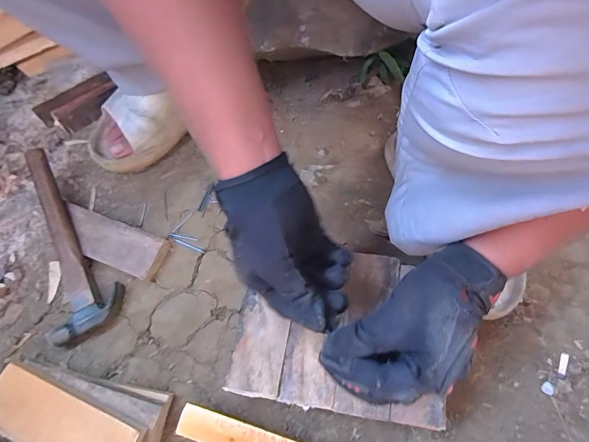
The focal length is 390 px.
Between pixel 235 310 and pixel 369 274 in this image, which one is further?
pixel 235 310

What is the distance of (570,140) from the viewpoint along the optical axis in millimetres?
143

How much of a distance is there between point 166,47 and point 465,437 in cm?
51.5

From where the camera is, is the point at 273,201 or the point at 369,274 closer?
the point at 273,201

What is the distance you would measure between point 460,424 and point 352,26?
556mm

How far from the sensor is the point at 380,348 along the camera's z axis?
311 mm

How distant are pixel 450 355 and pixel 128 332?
41.2cm

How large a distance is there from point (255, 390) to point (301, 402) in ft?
0.168

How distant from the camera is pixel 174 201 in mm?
604

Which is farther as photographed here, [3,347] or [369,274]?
[3,347]

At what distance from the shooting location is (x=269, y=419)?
1.568 feet

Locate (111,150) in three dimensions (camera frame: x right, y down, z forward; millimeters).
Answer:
(-267, -106, 600)

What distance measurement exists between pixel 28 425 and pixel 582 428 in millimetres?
632

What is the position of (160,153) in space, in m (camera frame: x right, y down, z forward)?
(-0.205, -0.104, 0.622)

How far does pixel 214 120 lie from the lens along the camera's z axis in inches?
12.59

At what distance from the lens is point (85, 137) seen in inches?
26.24

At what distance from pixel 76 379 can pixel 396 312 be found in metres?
0.386

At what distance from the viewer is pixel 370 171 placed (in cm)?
60.0

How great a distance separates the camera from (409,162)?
1.400 ft

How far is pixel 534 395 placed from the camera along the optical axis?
47.0 cm

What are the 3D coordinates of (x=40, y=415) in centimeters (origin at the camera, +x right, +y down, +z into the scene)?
(-27.0, 20.8, 44.9)

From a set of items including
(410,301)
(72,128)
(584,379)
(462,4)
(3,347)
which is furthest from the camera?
(72,128)

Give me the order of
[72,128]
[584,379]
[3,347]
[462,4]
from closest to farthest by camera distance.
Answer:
1. [462,4]
2. [584,379]
3. [3,347]
4. [72,128]
